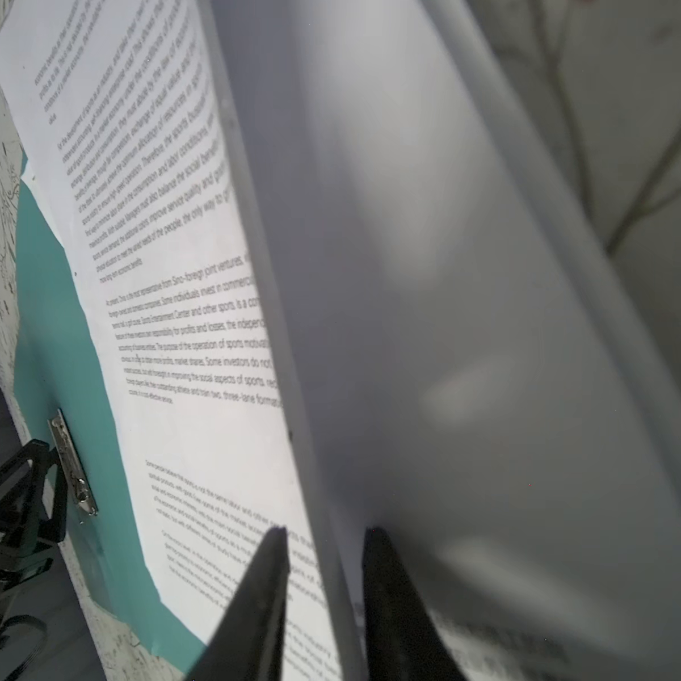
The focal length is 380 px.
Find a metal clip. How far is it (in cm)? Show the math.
Pixel: (63, 443)
Endpoints: (54, 418), (89, 515)
Size in pixels = √((89 − 54)² + (515 − 418)²) = 103 px
Physical size ≈ 9.2 cm
Distance from the camera = focal length × physical size / size in pixels = 380 × 9.2 / 103 = 33.9 cm
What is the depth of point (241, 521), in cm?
13.8
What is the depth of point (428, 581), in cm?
8.3
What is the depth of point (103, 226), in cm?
16.0
